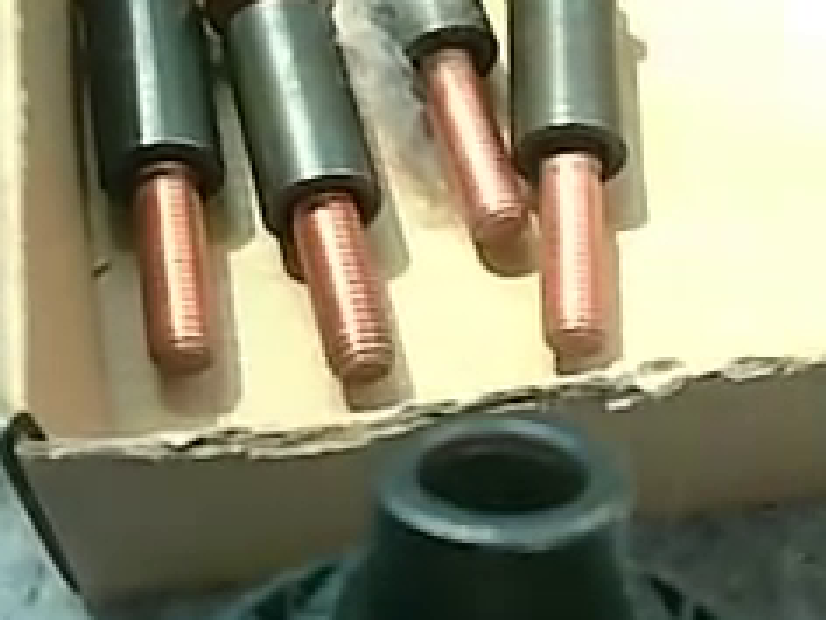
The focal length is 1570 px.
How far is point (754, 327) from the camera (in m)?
0.241
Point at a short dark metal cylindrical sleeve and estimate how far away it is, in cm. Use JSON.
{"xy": [148, 71], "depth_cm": 23.0}
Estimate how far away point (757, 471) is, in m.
0.212
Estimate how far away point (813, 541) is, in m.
0.224
